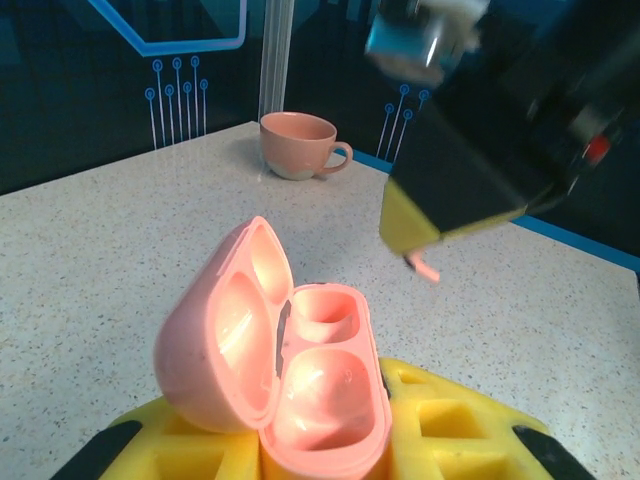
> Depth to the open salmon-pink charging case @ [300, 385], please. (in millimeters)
71 millimeters
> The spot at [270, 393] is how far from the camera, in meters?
0.065 meters
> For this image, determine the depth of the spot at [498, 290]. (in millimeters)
460 millimeters
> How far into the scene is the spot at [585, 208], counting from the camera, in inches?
23.8 inches
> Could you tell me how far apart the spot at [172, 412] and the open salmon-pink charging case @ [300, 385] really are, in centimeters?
2.2 centimeters
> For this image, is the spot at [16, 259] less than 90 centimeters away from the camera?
yes
